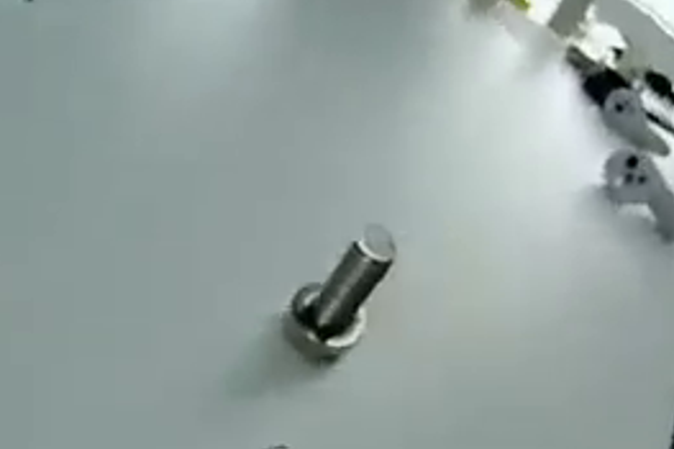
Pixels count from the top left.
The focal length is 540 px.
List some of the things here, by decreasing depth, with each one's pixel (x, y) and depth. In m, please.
- white game controller: [624, 109]; 0.686 m
- small metal ring: [295, 321]; 0.246 m
- metal bolt: [324, 319]; 0.244 m

